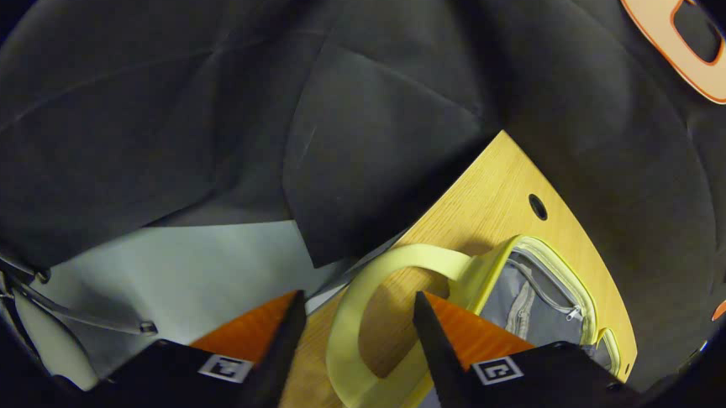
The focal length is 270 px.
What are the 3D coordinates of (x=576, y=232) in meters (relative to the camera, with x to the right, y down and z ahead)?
(0.448, 0.079, 0.432)

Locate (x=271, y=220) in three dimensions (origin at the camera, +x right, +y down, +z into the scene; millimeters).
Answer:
(-247, 53, 700)

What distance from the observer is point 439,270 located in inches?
7.96

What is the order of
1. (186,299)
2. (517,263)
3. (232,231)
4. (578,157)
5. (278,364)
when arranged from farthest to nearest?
1. (232,231)
2. (186,299)
3. (578,157)
4. (517,263)
5. (278,364)

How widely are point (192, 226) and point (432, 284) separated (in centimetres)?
63.6

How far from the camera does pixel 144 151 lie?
35.1 centimetres

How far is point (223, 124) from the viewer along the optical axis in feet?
1.416

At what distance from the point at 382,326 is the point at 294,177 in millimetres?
484

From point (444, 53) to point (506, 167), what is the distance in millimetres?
257

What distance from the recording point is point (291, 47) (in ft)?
1.175

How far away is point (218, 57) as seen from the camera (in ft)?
1.024

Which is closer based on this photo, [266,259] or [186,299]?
[186,299]

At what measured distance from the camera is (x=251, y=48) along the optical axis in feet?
1.072

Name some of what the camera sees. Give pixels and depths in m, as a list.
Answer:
- suitcase (540, 283): 0.262 m
- desk (498, 190): 0.354 m

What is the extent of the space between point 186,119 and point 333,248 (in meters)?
0.551

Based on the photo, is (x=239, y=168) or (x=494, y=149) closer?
(x=494, y=149)

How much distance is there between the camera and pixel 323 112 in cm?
47.6

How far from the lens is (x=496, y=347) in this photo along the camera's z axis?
0.085 m
